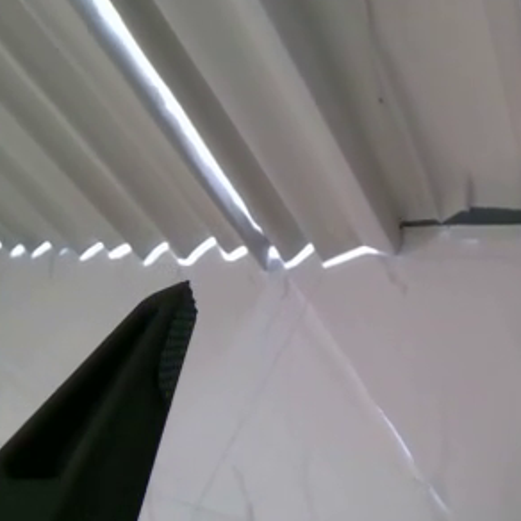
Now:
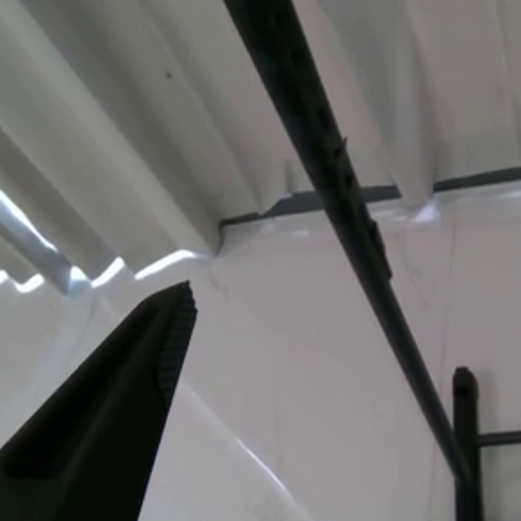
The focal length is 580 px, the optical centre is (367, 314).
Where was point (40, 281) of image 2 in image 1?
[243, 252]
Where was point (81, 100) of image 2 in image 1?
[311, 121]
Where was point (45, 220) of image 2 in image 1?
[256, 203]
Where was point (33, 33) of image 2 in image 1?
[286, 68]
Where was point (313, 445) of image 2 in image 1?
[474, 437]
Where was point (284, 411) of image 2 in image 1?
[450, 403]
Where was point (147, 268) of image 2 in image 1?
[334, 258]
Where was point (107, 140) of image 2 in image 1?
[325, 152]
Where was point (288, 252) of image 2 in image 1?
[460, 260]
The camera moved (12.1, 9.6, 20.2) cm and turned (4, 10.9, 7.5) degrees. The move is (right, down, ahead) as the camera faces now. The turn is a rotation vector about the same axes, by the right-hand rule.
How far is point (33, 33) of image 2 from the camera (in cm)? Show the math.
Match in image 1: (286, 68)
Lens distortion: too large to triangulate
Depth by eye ≈ 102.2 cm
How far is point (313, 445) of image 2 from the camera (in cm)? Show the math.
Match in image 1: (474, 437)
Lens distortion: small
With the camera's turn undone = (474, 437) rotated by (-4, -10.9, -7.5) degrees = (381, 469)
Parallax in x = 381 - 313 = 68 px
Pixels from centre = 381 - 367 = 14 px
Depth = (focal length · move right - pixels from centre · move ahead) / parallax = (580 · 12.1 - 14 · 20.2) / 68 = (7018 - 282.8) / 68 = 6735.2 / 68 = 99.0 cm
